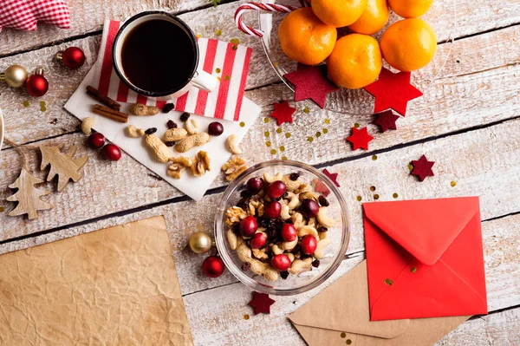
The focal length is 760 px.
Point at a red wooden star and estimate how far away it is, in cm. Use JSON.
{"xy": [393, 91], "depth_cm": 78.1}
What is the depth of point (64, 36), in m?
0.810
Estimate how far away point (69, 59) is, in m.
0.786
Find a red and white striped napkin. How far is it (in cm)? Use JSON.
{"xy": [194, 95], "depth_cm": 80.6}
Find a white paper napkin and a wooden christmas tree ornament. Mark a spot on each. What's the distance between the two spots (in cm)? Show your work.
White paper napkin: at (159, 122), depth ≈ 80.8 cm
Wooden christmas tree ornament: at (28, 196), depth ≈ 80.2 cm
Offset across the image ≈ 15.8 cm
Depth offset = 80.8 − 80.2 = 0.6 cm
Distance = √(offset across the image² + depth offset²) = √(15.8² + 0.6²) = 15.8 cm
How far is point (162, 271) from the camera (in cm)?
80.8
